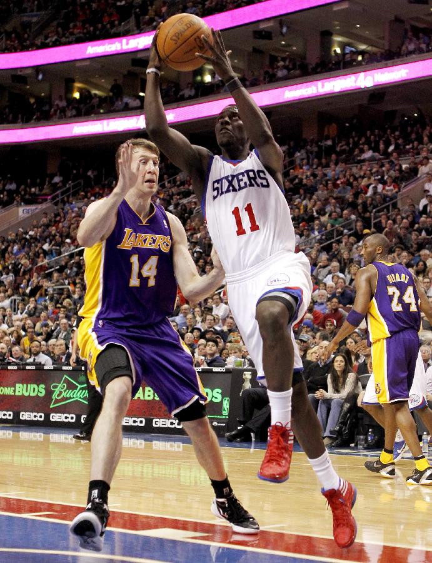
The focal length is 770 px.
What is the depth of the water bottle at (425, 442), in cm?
985.5
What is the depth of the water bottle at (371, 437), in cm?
1059.4
